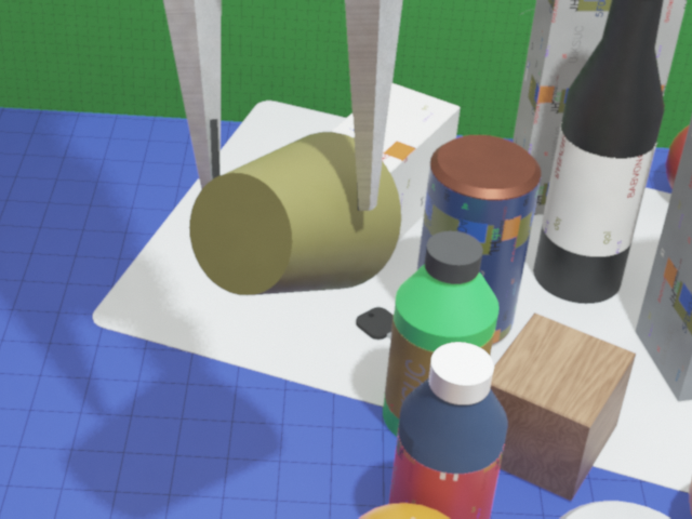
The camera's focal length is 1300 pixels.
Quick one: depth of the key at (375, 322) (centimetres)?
82.9
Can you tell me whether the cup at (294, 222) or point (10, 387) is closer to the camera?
cup at (294, 222)
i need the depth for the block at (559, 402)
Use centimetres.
70.0
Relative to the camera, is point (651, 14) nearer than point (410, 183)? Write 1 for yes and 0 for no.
1
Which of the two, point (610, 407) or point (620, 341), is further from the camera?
point (620, 341)
